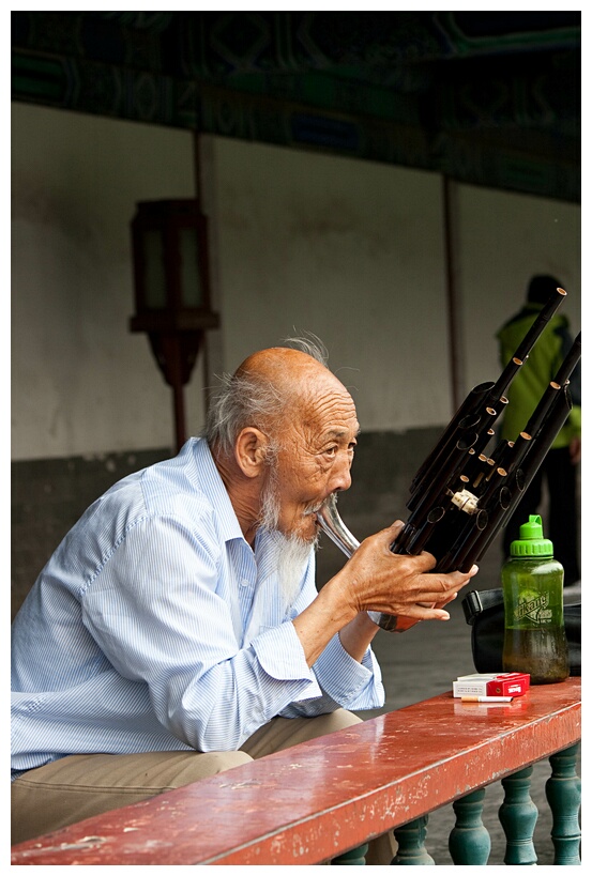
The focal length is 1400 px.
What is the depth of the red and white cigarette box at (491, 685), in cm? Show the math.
Edges: (452, 685), (529, 685)
Actual size ~ 13.6 cm
Size in the image = 529 - 452 = 77 px
Depth = focal length * actual size / size in the image = 1400 * 13.6 / 77 = 247.3 cm
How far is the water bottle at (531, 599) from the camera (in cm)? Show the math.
Edges: (535, 515), (535, 684)
Actual size ~ 31.1 cm
Size in the image = 684 - 515 = 169 px
Depth = focal length * actual size / size in the image = 1400 * 31.1 / 169 = 257.6 cm
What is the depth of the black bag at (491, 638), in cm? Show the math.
Edges: (465, 621), (581, 621)
Actual size ~ 22.3 cm
Size in the image = 581 - 465 = 116 px
Depth = focal length * actual size / size in the image = 1400 * 22.3 / 116 = 269.1 cm
